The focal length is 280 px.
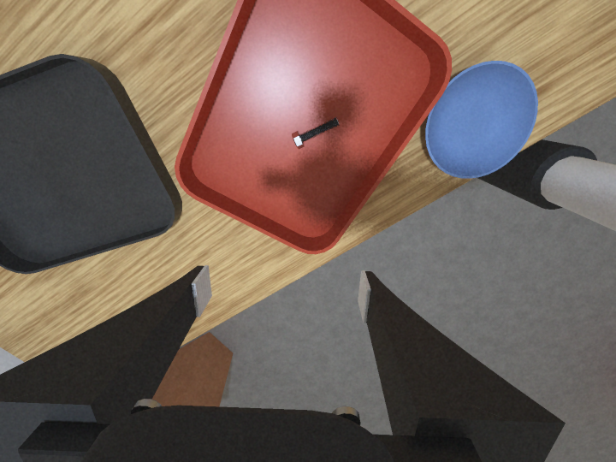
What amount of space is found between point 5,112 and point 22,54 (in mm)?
77

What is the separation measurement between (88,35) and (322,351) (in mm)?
1628

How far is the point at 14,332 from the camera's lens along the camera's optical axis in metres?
0.509

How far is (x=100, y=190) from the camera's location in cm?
39.8

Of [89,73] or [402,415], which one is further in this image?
[89,73]

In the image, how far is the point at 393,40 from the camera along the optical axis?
0.331 m

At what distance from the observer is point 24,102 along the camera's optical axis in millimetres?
348

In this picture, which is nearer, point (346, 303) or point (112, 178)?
point (112, 178)

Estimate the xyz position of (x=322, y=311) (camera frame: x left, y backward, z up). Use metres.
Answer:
(-0.075, -1.503, -0.429)

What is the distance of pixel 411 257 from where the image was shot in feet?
4.498

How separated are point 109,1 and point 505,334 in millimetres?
2049

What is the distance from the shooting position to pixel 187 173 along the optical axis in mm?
372

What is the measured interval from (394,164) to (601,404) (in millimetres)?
2711

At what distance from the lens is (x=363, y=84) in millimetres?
350

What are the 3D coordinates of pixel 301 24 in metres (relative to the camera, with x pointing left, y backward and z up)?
(0.007, -0.322, 0.235)

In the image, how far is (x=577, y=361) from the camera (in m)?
1.724

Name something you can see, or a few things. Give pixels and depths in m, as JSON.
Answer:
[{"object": "bolt", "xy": [313, 132], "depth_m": 0.360}, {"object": "tray", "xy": [300, 91], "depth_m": 0.351}, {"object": "bowl", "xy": [482, 119], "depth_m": 0.370}]

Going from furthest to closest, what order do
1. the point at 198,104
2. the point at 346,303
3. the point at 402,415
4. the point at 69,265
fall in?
the point at 346,303 > the point at 69,265 > the point at 198,104 > the point at 402,415
